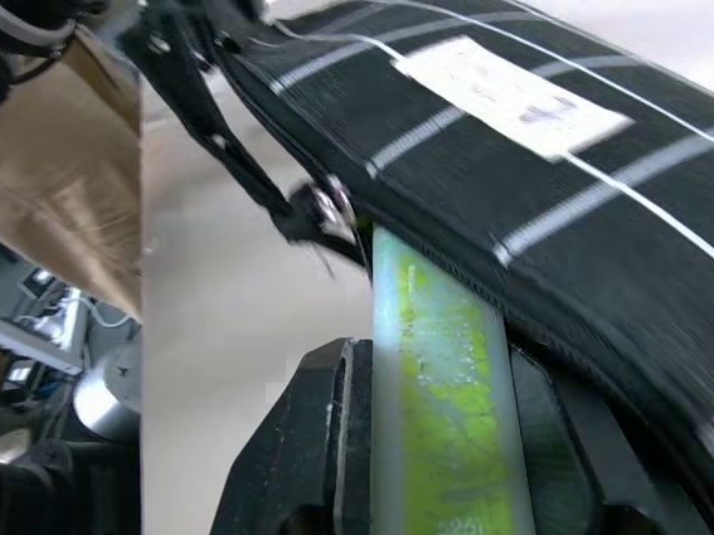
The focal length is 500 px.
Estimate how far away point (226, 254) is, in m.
0.228
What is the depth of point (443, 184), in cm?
9.0
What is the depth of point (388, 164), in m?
0.094
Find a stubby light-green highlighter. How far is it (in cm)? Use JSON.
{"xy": [440, 429], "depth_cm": 7.3}
